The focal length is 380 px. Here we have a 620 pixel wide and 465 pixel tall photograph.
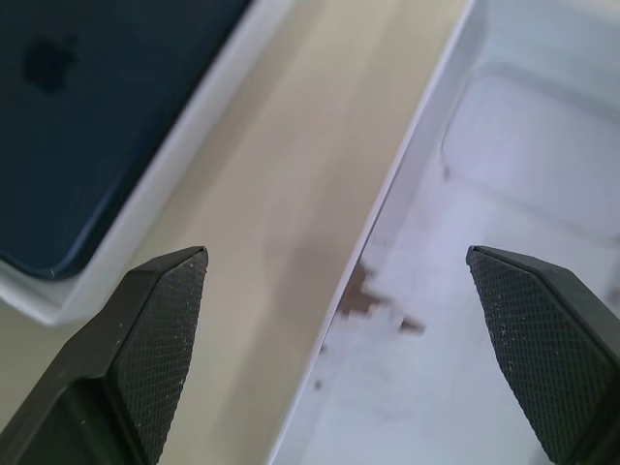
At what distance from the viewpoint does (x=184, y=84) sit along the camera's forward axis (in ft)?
0.445

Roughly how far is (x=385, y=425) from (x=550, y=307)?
3.38 inches

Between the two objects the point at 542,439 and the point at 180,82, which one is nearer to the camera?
the point at 542,439

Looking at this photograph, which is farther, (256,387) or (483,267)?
(256,387)

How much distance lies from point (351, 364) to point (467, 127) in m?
0.099

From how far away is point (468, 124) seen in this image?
0.472 ft

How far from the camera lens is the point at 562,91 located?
0.143 m

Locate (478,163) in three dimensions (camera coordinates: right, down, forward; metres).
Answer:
(0.065, -0.026, 0.144)

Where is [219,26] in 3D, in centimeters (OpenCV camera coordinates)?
(-3.2, -7.6, 14.0)

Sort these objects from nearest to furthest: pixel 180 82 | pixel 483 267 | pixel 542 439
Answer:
pixel 542 439
pixel 483 267
pixel 180 82

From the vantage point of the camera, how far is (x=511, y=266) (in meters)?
0.084

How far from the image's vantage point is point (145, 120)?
13.0 cm

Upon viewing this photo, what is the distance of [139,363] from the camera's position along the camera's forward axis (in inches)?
2.51

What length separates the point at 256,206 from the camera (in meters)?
0.145

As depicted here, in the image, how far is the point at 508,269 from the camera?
0.086 meters

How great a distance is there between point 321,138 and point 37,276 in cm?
10.8

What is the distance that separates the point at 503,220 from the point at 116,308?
13.3 centimetres

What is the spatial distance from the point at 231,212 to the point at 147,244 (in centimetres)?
3.3

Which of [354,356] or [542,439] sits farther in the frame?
[354,356]

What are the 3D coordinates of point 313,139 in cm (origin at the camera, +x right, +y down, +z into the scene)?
(0.3, -3.5, 14.6)

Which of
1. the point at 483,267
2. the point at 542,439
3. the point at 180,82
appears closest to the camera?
the point at 542,439

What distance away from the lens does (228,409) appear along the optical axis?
0.453 feet
